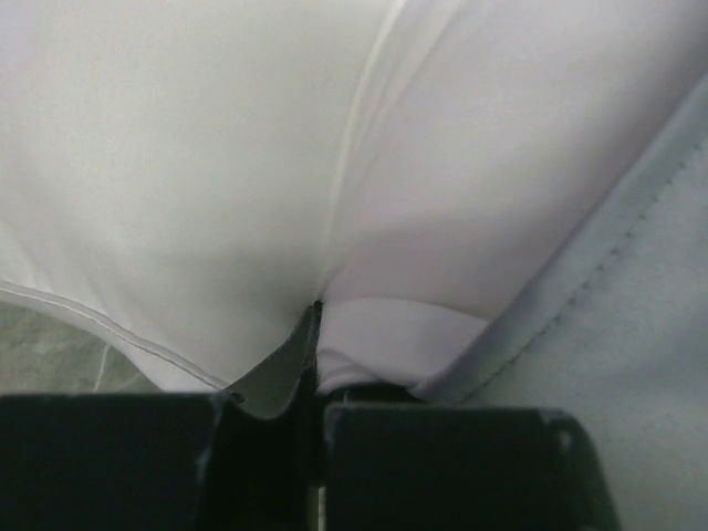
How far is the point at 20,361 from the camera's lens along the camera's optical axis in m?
0.237

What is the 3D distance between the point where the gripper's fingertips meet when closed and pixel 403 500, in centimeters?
12.0

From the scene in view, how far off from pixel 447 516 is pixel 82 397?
0.095 ft

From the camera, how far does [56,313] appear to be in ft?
0.766

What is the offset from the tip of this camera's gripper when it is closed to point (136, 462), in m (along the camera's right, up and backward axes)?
(-0.010, 0.004, 0.119)

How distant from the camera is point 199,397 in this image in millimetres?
35

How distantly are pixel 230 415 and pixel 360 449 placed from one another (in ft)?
0.047

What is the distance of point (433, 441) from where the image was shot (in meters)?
0.032

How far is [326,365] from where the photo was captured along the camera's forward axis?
9.5 cm

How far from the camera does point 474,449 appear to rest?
0.103 feet

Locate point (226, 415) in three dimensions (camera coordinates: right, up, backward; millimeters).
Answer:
(-11, -13, -39)

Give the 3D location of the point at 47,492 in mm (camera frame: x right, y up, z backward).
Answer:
(-21, -16, -30)

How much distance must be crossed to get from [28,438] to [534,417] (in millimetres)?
38

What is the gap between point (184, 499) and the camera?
0.102 ft

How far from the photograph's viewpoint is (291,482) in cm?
6.1

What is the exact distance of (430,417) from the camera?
0.108 ft

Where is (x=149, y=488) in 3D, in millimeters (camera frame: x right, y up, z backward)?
(-14, -15, -30)
